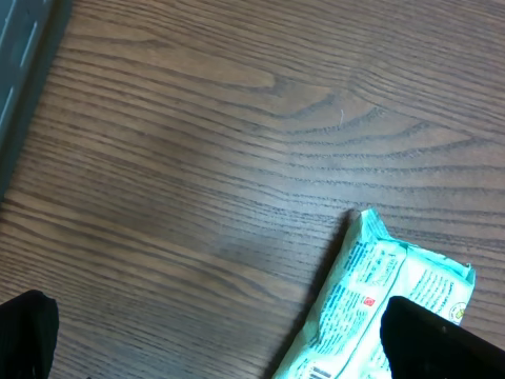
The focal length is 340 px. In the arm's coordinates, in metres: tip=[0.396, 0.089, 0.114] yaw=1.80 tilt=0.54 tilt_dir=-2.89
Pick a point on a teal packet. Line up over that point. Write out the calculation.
Teal packet: at (384, 268)
Where the gripper would land: (216, 260)
Error right in the image ≈ 0.091 m
Error up in the image ≈ -0.001 m
Image right, in the arm's axes = (cos(yaw), sin(yaw)) = (cos(1.80), sin(1.80)) = (-0.227, 0.974)
Image up, in the arm's axes = (-sin(yaw), cos(yaw)) = (-0.974, -0.227)
Move = error right * image right + error up * image up = 0.091 * (-0.227, 0.974) + (-0.001) * (-0.974, -0.227) = (-0.020, 0.089) m
New position = tip + move = (0.396, 0.089) + (-0.020, 0.089) = (0.376, 0.178) m
Distance to move = sqrt((-0.020)^2 + 0.089^2) = 0.091 m
Lined up to begin with (within 0.02 m)? 0.091 >= 0.02, so no
